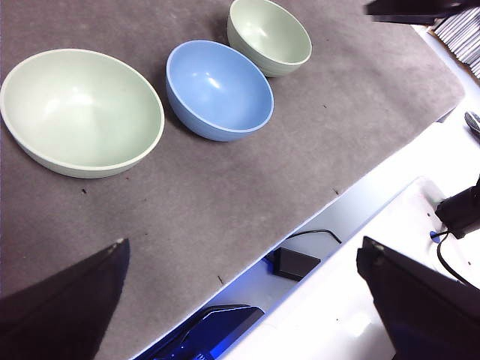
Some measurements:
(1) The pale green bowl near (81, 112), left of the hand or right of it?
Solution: left
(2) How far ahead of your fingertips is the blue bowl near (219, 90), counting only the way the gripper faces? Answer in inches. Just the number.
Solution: 14.4
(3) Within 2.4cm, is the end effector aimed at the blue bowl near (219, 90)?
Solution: no
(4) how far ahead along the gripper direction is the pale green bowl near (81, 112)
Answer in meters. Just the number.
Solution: 0.248
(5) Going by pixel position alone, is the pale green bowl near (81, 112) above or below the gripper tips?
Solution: above
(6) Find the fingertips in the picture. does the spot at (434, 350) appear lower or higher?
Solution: lower
